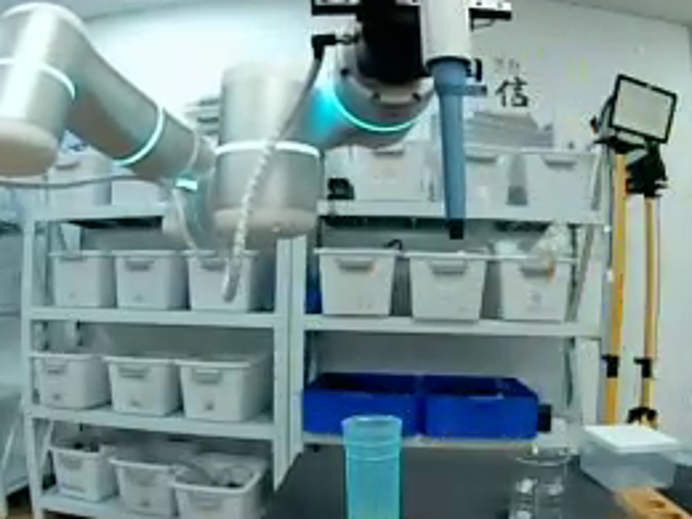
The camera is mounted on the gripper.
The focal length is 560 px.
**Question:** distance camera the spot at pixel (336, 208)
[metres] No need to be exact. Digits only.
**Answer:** 2.0

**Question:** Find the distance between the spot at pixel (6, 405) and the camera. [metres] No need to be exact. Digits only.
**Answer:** 2.3

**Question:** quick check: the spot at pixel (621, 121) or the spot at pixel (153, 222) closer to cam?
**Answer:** spot at pixel (621, 121)

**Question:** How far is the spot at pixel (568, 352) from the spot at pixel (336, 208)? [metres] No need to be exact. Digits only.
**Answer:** 1.2

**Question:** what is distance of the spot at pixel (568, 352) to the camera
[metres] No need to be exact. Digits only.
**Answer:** 2.4

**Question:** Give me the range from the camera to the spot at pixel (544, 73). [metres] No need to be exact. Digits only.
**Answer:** 2.6

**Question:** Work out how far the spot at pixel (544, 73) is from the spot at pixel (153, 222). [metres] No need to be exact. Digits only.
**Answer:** 2.0

